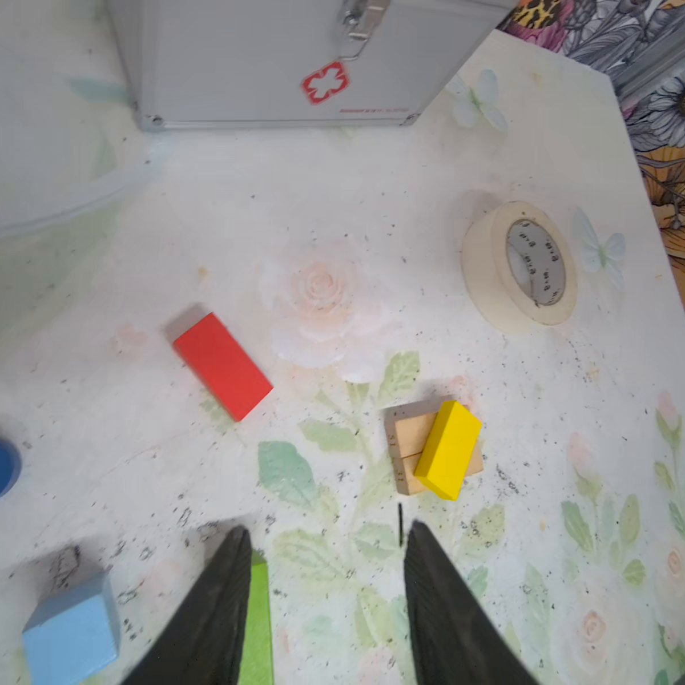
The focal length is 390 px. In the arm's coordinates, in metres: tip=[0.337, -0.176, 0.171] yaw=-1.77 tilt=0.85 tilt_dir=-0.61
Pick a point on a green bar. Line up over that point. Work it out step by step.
Green bar: at (258, 617)
Where the gripper would land: (216, 496)
Gap right in the picture: about 0.021 m
Gap up in the picture: about -0.055 m
Picture right, in the arm's axes = (cos(yaw), sin(yaw)) = (cos(-1.77), sin(-1.77)) = (-0.198, -0.980)
Picture up, in the arm's axes = (-sin(yaw), cos(yaw)) = (0.980, -0.198)
Move = gap right * picture right + gap up * picture up = 0.021 * (-0.198, -0.980) + (-0.055) * (0.980, -0.198) = (-0.058, -0.010) m
Target = tip + move = (0.337, -0.176) + (-0.058, -0.010) = (0.279, -0.186) m
Distance to move = sqrt((-0.058)^2 + (-0.010)^2) = 0.059 m
Lined up to begin with (within 0.02 m)? 0.059 >= 0.02, so no
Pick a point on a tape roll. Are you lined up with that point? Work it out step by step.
Tape roll: at (517, 226)
Where the gripper would land: (216, 496)
Gap right in the picture: about 0.269 m
Gap up in the picture: about 0.224 m
Picture right, in the arm's axes = (cos(yaw), sin(yaw)) = (cos(-1.77), sin(-1.77)) = (-0.198, -0.980)
Picture up, in the arm's axes = (-sin(yaw), cos(yaw)) = (0.980, -0.198)
Move = gap right * picture right + gap up * picture up = 0.269 * (-0.198, -0.980) + 0.224 * (0.980, -0.198) = (0.166, -0.308) m
Target = tip + move = (0.337, -0.176) + (0.166, -0.308) = (0.503, -0.484) m
Distance to move = sqrt(0.166^2 + (-0.308)^2) = 0.350 m
Lined up (within 0.02 m)? 0.350 >= 0.02, so no
